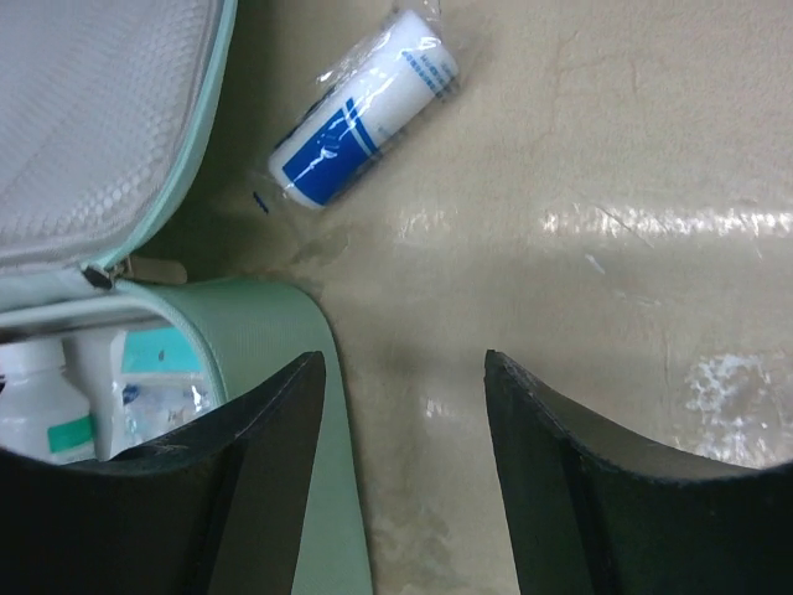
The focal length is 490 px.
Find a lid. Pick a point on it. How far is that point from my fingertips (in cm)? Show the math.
Where the fingertips would meet: at (401, 364), depth ~ 14.9 cm
Lid: at (40, 353), depth ~ 25.4 cm
Forward = object depth - fingertip depth = 25.4 - 14.9 = 10.5 cm
Right of the fingertips ~ -19.1 cm
Down from the fingertips ~ 0.8 cm
Distance = sqrt(forward**2 + right**2 + down**2) = sqrt(10.5**2 + (-19.1)**2 + 0.8**2) = 21.8 cm
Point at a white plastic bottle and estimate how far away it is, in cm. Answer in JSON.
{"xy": [45, 414], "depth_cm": 24.6}
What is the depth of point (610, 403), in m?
0.19
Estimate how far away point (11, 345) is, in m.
0.25
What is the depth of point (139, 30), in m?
0.18
